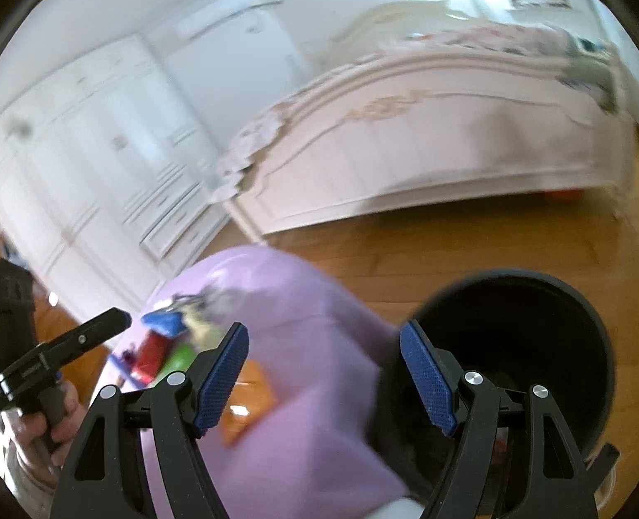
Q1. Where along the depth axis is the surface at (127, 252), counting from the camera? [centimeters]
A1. About 171.7 cm from the camera.

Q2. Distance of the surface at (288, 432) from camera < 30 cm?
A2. Yes.

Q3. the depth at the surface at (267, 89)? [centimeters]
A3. It's about 239.7 cm away.

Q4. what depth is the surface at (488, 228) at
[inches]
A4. 34.1 in.

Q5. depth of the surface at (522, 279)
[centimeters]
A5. Roughly 24.1 cm.

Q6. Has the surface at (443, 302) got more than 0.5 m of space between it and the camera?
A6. No.

